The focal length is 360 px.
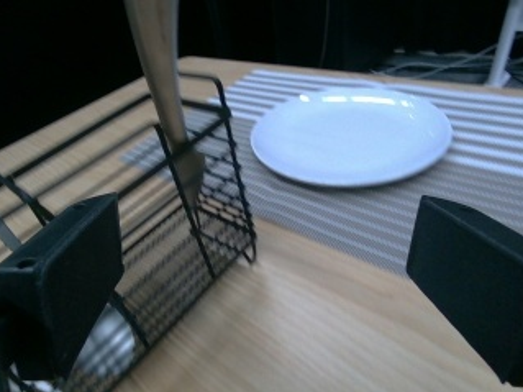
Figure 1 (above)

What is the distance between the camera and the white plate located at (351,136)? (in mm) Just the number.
395
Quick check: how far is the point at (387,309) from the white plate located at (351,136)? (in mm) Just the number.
209
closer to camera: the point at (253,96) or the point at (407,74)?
point at (253,96)
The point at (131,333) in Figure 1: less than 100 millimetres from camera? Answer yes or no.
no
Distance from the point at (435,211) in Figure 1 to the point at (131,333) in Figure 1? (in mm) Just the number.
221
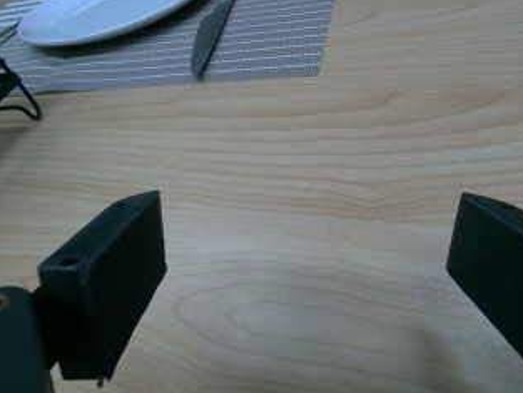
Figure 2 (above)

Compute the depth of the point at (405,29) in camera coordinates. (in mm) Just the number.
229
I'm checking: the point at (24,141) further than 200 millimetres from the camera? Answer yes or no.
yes
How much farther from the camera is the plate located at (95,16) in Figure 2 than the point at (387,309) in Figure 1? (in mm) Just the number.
117
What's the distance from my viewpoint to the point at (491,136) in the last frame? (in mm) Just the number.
157
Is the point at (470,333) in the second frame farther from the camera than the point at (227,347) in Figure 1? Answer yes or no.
no
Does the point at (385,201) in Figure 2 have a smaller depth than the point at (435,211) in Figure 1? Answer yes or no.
no
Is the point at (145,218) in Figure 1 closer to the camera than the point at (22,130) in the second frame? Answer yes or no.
no
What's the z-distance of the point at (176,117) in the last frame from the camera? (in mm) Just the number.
218
